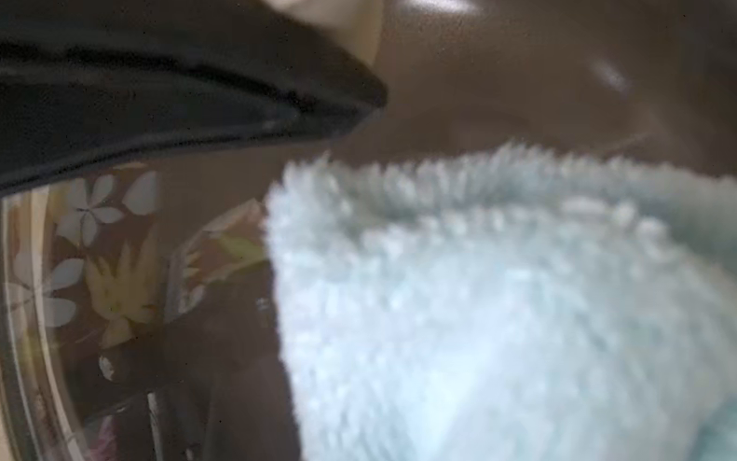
Prompt: Between the spot at pixel (x=661, y=185) and the spot at pixel (x=343, y=237), what's the distance?
Options: 2.5 inches | 1.4 inches
Response: 1.4 inches

Prompt: Between the spot at pixel (x=435, y=185) and the spot at pixel (x=416, y=393), what's the distance?
Response: 0.9 inches

Prompt: Between the spot at pixel (x=274, y=134) and the spot at pixel (x=216, y=70), what's the distance?
Response: 0.7 inches

Prompt: I'd like the distance from the camera to the spot at pixel (x=661, y=185).
Options: 4.6 inches | 2.6 inches
Response: 2.6 inches

